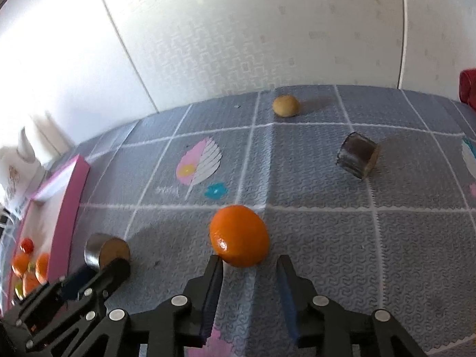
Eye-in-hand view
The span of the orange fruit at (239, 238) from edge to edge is 3.3 cm.
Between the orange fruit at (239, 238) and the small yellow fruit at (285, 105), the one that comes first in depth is the orange fruit.
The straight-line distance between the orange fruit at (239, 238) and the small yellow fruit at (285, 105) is 15.9 cm.
